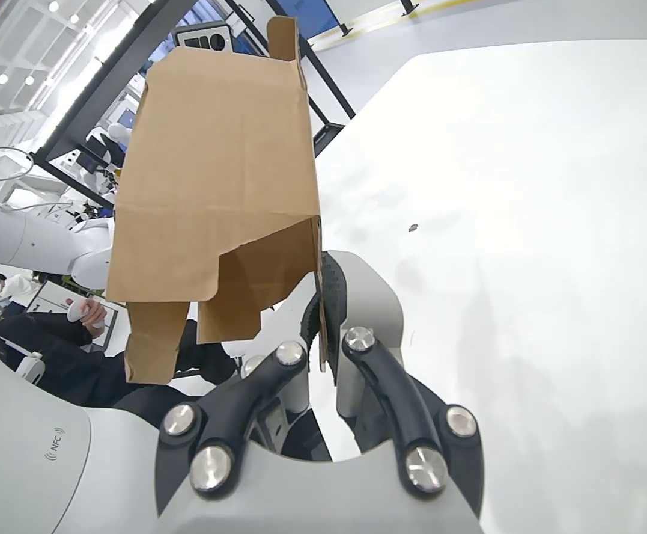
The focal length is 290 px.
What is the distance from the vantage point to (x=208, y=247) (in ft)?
0.353

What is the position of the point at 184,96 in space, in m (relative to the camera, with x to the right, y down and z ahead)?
(-0.064, -0.075, 0.126)

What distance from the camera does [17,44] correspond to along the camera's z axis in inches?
135.91

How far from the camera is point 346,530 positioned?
5.1 cm

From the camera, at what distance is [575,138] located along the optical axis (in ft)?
0.991

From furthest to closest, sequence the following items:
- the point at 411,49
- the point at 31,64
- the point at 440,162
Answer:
the point at 31,64
the point at 411,49
the point at 440,162

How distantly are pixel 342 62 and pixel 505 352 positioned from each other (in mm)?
3624

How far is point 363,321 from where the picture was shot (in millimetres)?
91

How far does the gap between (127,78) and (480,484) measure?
1197 millimetres

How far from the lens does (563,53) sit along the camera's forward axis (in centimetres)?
37.4

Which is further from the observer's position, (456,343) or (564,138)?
(564,138)

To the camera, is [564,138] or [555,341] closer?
[555,341]

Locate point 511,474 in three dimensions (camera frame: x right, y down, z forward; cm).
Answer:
(13.4, 15.0, 20.4)

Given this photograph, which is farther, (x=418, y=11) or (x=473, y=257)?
(x=418, y=11)

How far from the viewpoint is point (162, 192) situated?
10.8cm

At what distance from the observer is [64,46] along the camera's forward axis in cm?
385.7

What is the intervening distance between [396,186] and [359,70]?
2710 millimetres

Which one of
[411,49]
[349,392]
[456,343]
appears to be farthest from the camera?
[411,49]

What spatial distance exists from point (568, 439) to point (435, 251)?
0.208 meters

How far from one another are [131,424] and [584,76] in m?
0.745

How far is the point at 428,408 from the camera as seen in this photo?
73mm

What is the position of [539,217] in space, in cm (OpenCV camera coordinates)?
(21.8, -4.8, 28.6)

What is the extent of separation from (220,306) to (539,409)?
0.241m
